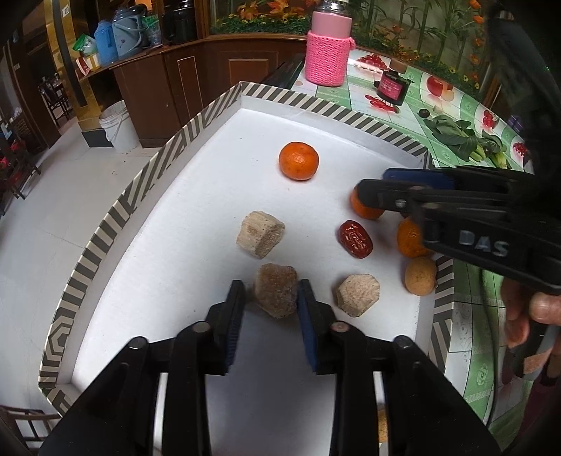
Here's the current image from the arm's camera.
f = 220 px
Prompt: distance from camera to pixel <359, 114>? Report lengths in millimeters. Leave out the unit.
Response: 186

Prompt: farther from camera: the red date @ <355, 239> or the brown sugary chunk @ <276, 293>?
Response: red date

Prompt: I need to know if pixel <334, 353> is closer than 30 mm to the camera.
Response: no

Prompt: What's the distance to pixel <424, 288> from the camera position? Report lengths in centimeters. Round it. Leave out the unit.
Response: 12

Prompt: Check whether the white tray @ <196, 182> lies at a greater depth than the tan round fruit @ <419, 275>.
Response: yes

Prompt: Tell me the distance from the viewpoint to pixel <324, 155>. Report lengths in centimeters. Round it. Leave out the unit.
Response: 20

